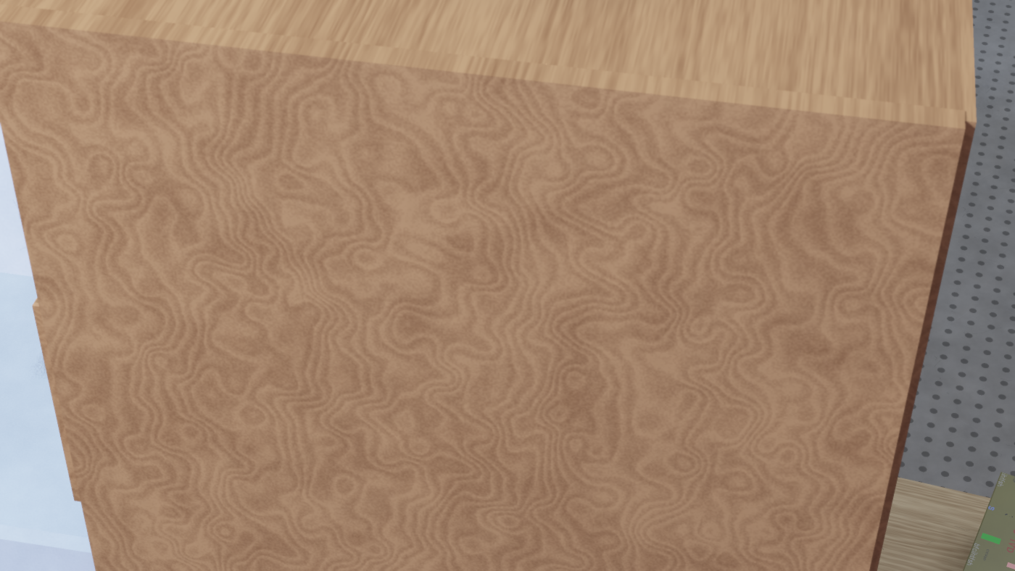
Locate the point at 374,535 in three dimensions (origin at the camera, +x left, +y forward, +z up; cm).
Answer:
(5.3, 68.7, -9.9)

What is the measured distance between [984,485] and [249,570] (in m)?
1.834

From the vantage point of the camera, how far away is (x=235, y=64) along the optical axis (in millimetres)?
555

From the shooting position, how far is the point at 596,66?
0.546m

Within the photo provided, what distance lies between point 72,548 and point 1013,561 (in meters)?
0.648

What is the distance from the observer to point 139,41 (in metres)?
0.556

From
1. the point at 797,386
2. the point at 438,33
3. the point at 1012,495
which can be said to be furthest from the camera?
the point at 1012,495

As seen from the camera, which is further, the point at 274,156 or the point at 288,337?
the point at 288,337

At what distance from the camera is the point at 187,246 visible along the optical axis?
0.608m

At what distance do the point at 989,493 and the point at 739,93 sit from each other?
1.954 m

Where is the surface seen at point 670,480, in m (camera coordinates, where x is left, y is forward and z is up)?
(-0.060, 0.637, -0.072)

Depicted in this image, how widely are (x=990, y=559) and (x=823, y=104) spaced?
690 millimetres

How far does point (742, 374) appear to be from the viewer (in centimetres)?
59.8

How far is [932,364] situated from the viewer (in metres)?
2.567

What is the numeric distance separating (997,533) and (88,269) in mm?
735

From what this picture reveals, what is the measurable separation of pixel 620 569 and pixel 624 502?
0.037 meters

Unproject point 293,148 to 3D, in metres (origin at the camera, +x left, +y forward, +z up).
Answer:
(0.071, 0.572, 0.045)

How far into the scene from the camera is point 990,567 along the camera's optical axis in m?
1.134

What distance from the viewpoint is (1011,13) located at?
3.339 metres

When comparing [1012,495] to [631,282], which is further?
[1012,495]

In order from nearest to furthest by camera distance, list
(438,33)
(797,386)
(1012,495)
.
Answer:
(438,33) < (797,386) < (1012,495)

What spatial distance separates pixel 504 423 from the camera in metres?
0.635
